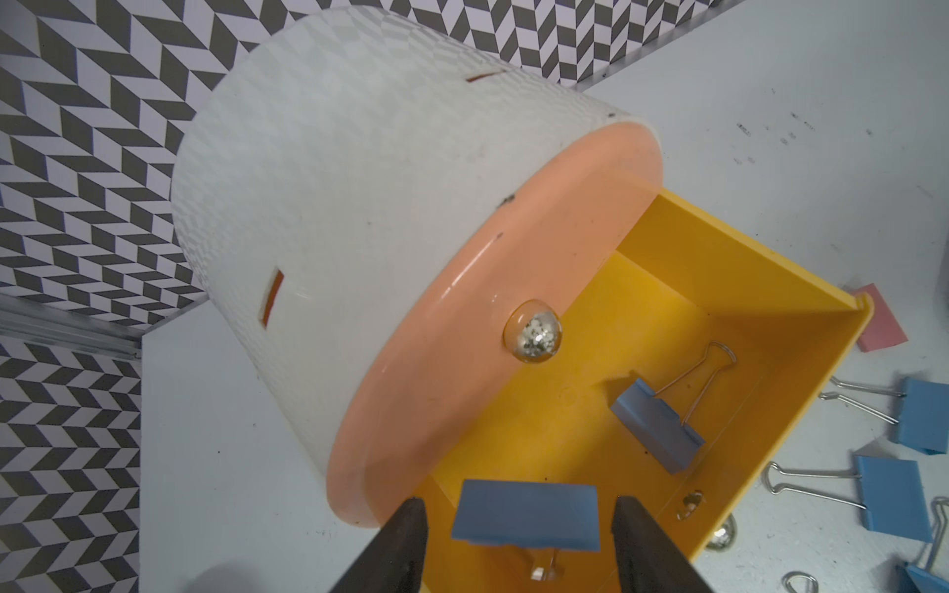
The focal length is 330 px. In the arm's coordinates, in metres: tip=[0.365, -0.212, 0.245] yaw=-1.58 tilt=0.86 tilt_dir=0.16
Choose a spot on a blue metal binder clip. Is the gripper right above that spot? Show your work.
Blue metal binder clip: at (891, 485)
Where the gripper would land: (504, 506)
Gap right in the image ~ 0.253 m
Gap up in the image ~ -0.008 m, after correcting for the viewing angle (in raw pixels, the point is above the landing spot)
Image right, in the arm's axes = (cos(yaw), sin(yaw)) = (cos(-1.58), sin(-1.58)) = (-0.009, -1.000)
Image up, in the arm's axes = (-sin(yaw), cos(yaw)) = (1.000, -0.009)
Move = gap right * image right + gap up * image up = 0.253 * (-0.009, -1.000) + (-0.008) * (1.000, -0.009) = (-0.010, -0.253) m
New position = tip + move = (0.365, -0.212) + (-0.010, -0.253) = (0.355, -0.465) m
Length of the move = sqrt((-0.010)**2 + (-0.253)**2) = 0.253 m
Lined up (within 0.02 m)? 0.253 >= 0.02, so no
